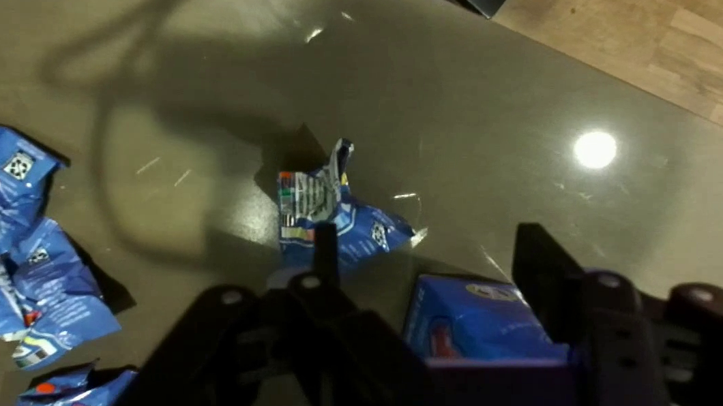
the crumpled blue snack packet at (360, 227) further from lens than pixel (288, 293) yes
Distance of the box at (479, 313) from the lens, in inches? 9.2 in
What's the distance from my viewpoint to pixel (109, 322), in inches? 9.1 in
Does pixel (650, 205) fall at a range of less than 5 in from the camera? no
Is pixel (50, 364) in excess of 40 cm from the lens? no
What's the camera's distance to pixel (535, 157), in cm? 27.1 cm
